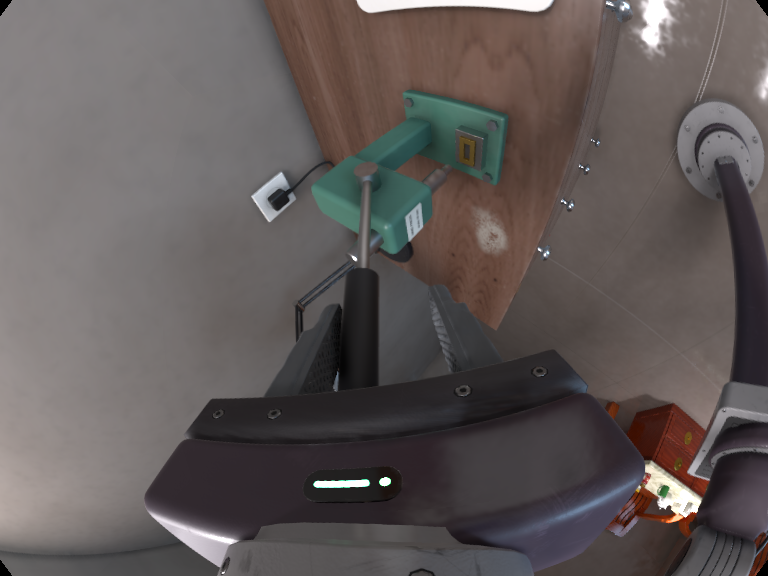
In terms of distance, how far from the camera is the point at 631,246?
0.947 metres

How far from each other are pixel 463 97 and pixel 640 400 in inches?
104.12

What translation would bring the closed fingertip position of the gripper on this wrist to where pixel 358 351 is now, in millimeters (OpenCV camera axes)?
(-15, 17, -42)

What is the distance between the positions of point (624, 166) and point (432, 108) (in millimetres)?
1009

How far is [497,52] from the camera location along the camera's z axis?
0.193m

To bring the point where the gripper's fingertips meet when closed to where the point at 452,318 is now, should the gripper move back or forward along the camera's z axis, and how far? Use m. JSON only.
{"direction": "back", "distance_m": 0.059}

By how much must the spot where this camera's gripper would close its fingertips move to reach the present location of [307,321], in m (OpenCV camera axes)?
(-0.257, 0.096, 0.733)

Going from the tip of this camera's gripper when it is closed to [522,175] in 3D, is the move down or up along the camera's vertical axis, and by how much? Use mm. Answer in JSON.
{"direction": "up", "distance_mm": 152}

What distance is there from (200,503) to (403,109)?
428 mm

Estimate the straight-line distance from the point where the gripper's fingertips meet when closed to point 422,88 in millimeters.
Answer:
289

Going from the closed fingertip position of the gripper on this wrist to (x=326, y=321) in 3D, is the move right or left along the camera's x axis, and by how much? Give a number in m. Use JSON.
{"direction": "left", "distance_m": 0.034}

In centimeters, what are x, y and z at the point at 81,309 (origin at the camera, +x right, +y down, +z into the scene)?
(-56.2, 4.0, 30.9)

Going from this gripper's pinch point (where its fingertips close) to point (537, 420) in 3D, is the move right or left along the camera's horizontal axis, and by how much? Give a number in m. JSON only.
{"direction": "right", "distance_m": 0.029}

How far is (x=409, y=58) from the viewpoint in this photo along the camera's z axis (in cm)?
26.2

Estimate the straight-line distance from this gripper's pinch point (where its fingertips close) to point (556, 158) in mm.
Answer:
248

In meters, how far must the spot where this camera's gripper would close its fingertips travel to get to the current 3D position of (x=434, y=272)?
0.504

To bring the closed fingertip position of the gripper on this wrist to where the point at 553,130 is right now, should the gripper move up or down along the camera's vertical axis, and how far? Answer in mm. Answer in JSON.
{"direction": "up", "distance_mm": 176}

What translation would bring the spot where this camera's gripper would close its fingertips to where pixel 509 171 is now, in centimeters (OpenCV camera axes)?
(15.3, -15.9, 12.2)

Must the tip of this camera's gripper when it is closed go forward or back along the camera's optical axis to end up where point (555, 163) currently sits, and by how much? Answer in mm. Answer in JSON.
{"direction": "forward", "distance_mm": 65}

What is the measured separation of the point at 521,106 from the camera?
0.743ft
